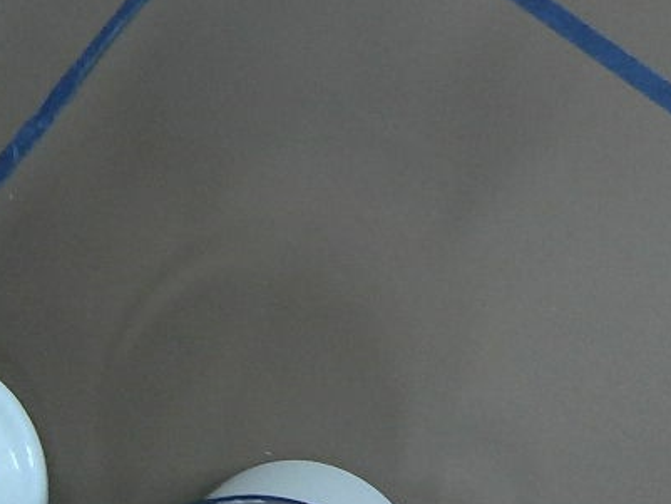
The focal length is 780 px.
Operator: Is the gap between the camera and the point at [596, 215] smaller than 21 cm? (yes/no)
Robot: No.
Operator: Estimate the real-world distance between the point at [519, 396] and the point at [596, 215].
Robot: 7.6 cm.
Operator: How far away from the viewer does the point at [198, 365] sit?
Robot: 30.9 cm.
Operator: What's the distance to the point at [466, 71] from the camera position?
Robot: 31.1 cm.
